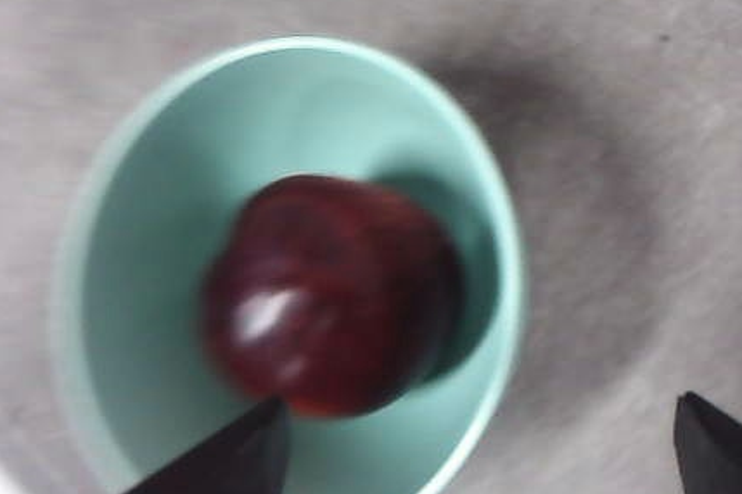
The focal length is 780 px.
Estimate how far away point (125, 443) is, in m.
0.194
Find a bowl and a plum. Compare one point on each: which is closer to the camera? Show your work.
Bowl: at (118, 220), depth: about 20.9 cm
Plum: at (331, 294), depth: about 17.4 cm
Compare the depths: 17.4 < 20.9
Closer: plum
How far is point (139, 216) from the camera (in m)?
0.213
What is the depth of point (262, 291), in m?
0.175
